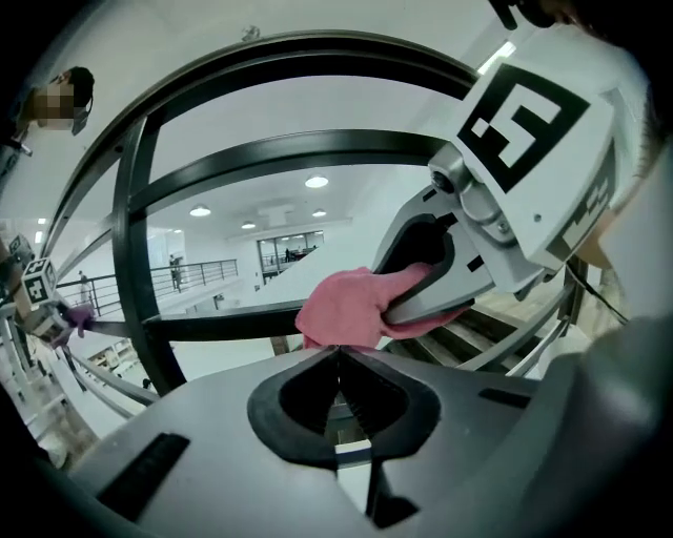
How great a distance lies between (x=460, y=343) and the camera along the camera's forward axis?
1.121 metres

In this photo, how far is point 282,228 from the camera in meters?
7.720

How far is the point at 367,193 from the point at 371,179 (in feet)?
3.073

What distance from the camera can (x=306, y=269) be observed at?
1.727 m

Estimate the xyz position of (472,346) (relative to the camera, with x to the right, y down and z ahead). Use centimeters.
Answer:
(104.7, 61.3, 97.3)

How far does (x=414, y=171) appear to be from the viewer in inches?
109.54

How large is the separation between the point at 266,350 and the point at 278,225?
22.625ft

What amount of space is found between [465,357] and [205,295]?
709.0cm

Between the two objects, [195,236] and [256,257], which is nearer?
[195,236]

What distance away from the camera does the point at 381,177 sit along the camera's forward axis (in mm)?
3487

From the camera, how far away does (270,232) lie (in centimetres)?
770.7

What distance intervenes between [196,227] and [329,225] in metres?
5.998

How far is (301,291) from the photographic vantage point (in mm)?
1736

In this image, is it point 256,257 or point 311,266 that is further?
point 256,257

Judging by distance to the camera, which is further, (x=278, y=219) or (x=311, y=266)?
(x=278, y=219)

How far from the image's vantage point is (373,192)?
13.720ft

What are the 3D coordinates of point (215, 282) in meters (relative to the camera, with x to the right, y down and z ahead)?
(-5.295, 0.565, 5.760)
